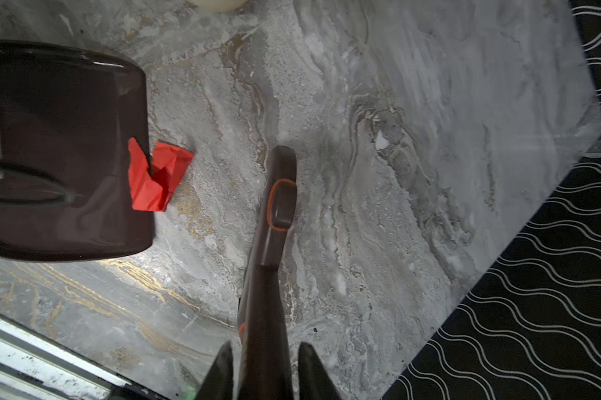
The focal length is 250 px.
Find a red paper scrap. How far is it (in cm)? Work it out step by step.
Pixel: (157, 177)
Edges: (128, 173), (180, 181)
Apparent size = sqrt((180 - 128)^2 + (181 - 173)^2) = 53 px
True size: about 4.9 cm
Distance from the camera = focal length * true size / apparent size = 250 * 4.9 / 53 = 23.1 cm
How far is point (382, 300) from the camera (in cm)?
36.2
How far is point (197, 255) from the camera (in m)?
0.280
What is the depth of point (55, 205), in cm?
23.6
